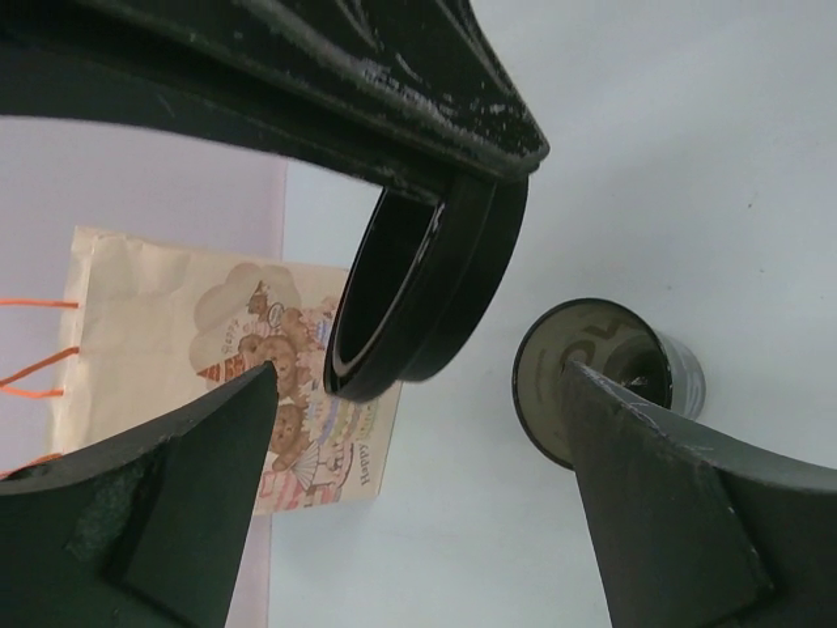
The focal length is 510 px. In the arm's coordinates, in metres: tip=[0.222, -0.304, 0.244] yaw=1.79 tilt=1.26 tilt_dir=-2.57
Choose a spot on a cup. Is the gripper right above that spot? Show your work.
Cup: at (597, 332)
Spot straight below the gripper: (416, 378)
Gap right in the image ≈ -0.039 m (measured in the arm's xy plane; from this camera angle, the point appears right of the landing spot)
Gap up in the image ≈ 0.042 m
Image right, in the arm's axes = (cos(yaw), sin(yaw)) = (cos(1.79), sin(1.79)) = (-0.217, 0.976)
Image up, in the arm's axes = (-sin(yaw), cos(yaw)) = (-0.976, -0.217)
Move = gap right × image right + gap up × image up = -0.039 × (-0.217, 0.976) + 0.042 × (-0.976, -0.217) = (-0.033, -0.047) m
New position = tip + move = (0.222, -0.304) + (-0.033, -0.047) = (0.189, -0.351) m
Distance to move = √((-0.033)² + (-0.047)²) = 0.057 m
Lined up (within 0.02 m)? 0.057 ≥ 0.02, so no
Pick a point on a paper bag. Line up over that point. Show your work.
Paper bag: at (170, 321)
Spot straight below the gripper: (416, 378)
Gap right in the image ≈ -0.257 m
Gap up in the image ≈ 0.061 m
Image right, in the arm's axes = (cos(yaw), sin(yaw)) = (cos(1.79), sin(1.79)) = (-0.217, 0.976)
Image up, in the arm's axes = (-sin(yaw), cos(yaw)) = (-0.976, -0.217)
Move = gap right × image right + gap up × image up = -0.257 × (-0.217, 0.976) + 0.061 × (-0.976, -0.217) = (-0.004, -0.264) m
New position = tip + move = (0.222, -0.304) + (-0.004, -0.264) = (0.218, -0.568) m
Distance to move = √((-0.004)² + (-0.264)²) = 0.264 m
Lined up to begin with (within 0.02 m)? 0.264 ≥ 0.02, so no
